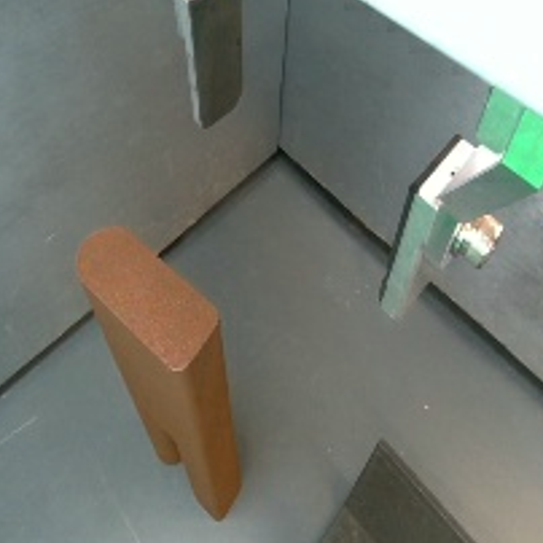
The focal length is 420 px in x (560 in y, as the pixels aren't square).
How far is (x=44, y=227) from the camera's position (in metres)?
0.30

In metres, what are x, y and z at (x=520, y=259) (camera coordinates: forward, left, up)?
(0.305, -0.182, 0.007)

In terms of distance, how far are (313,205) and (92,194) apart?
0.19m

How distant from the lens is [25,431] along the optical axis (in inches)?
11.33

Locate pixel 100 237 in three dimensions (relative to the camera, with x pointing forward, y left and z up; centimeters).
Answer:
(17.0, 6.9, 1.0)

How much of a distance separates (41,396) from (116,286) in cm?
18.7

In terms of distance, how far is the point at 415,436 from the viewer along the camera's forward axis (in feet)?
0.94

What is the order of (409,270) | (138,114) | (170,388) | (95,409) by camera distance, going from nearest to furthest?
(409,270), (170,388), (95,409), (138,114)

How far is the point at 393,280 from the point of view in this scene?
12.6 centimetres

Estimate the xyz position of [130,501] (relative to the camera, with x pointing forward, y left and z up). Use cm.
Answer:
(26.7, 9.0, -11.0)

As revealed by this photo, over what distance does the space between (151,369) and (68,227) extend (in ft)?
0.63

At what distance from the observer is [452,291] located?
0.33m

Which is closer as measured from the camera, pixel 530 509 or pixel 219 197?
pixel 530 509

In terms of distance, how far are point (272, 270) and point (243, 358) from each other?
6.7cm

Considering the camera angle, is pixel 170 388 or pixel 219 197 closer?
pixel 170 388

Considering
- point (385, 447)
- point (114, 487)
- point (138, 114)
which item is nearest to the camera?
point (385, 447)

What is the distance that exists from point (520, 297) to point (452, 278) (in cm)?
4.7

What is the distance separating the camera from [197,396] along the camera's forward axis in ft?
0.53

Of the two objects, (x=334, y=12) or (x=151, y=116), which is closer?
(x=151, y=116)

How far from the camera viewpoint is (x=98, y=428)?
289mm

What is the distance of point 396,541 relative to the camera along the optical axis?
244mm

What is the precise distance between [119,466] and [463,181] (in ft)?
0.84

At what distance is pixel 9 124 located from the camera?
291 millimetres
